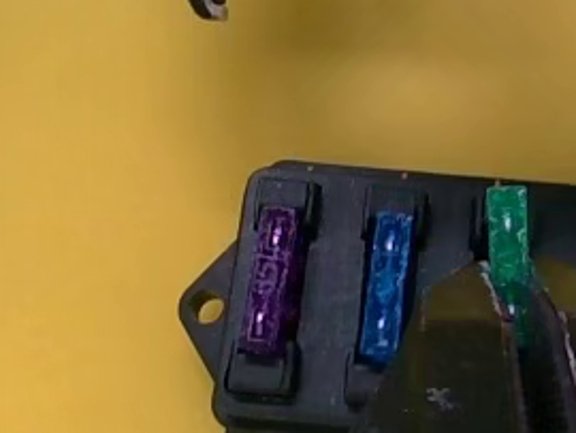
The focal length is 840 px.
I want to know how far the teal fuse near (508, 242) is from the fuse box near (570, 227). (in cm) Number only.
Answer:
2.3
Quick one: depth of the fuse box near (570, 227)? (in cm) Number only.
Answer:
11.7
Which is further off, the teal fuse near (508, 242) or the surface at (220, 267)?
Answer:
surface at (220, 267)
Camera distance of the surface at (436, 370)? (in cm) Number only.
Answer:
6.9
